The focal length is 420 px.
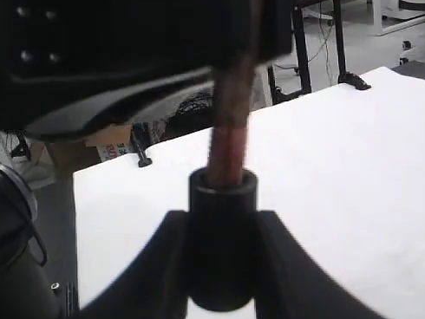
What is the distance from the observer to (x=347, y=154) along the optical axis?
56.5cm

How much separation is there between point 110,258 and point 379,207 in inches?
11.76

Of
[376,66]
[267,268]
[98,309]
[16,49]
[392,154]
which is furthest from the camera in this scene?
[376,66]

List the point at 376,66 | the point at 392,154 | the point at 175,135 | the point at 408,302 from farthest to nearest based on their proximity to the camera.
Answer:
the point at 376,66
the point at 175,135
the point at 392,154
the point at 408,302

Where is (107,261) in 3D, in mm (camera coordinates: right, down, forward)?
(-114, 111, 481)

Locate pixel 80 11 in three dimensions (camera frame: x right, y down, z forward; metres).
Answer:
(-0.035, -0.040, 0.113)

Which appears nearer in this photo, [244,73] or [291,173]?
[244,73]

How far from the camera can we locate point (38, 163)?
243.5 centimetres

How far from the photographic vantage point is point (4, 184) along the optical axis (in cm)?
36.7

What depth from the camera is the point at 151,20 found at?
104 millimetres

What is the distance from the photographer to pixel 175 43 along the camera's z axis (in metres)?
0.102

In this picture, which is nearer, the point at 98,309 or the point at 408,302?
the point at 98,309

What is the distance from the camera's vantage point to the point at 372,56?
2.860 m

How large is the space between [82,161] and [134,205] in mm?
1538

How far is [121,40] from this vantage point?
0.362ft

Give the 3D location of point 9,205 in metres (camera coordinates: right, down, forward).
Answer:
(-0.170, 0.038, 0.366)

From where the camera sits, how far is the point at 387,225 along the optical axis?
1.426ft

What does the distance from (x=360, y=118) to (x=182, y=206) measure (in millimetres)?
311

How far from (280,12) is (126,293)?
0.070 meters

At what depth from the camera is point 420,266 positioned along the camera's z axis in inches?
15.01

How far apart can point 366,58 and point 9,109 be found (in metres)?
3.020

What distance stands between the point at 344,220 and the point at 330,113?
0.272 metres

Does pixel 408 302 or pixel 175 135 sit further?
pixel 175 135
